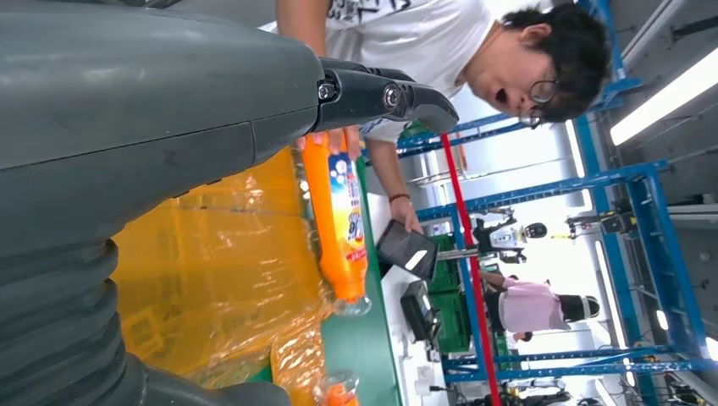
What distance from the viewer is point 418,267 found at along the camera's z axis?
0.95m

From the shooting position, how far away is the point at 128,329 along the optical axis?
10.87 inches
